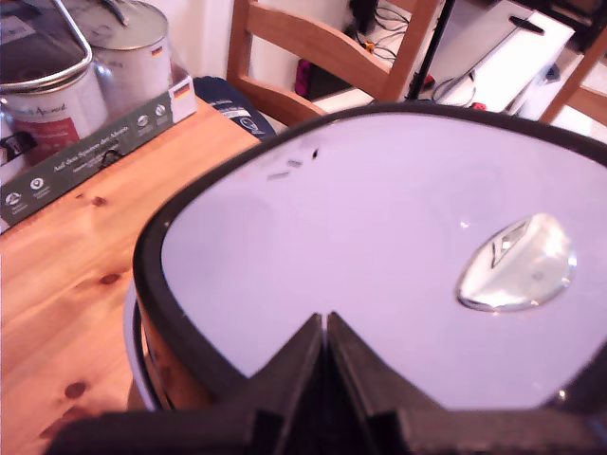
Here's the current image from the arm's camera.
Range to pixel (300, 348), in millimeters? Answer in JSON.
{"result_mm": 106}

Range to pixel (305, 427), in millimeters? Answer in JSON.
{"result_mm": 95}

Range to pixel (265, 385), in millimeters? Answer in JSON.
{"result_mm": 88}

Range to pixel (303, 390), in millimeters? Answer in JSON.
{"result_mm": 91}

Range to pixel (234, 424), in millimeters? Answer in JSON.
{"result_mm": 56}

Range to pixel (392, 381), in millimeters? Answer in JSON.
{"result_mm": 89}

